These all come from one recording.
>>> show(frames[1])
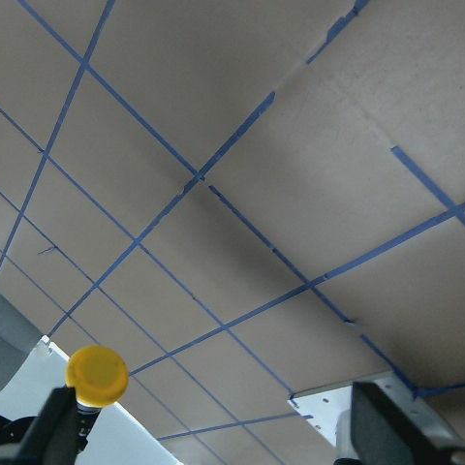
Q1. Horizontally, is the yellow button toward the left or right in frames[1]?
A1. left

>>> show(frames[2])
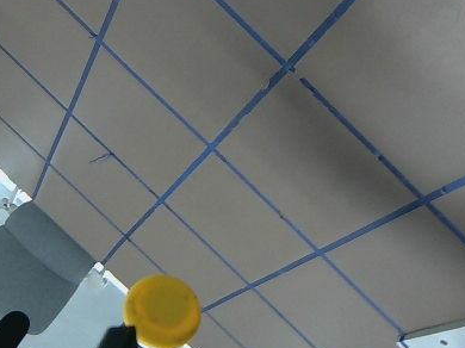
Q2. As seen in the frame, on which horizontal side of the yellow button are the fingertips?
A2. right

